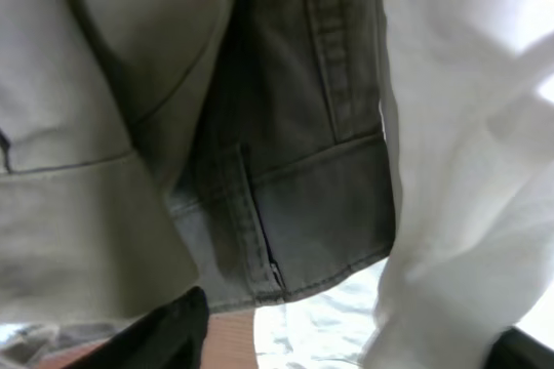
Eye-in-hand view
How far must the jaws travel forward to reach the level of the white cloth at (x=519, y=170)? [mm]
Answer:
65 mm
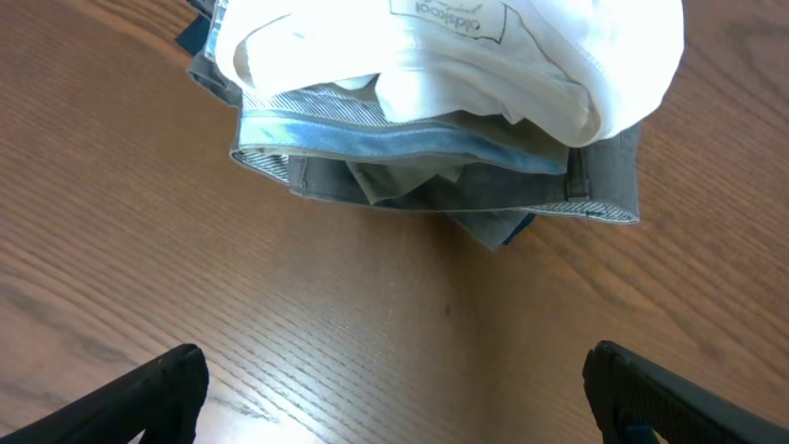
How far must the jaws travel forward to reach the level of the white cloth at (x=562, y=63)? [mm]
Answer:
136 mm
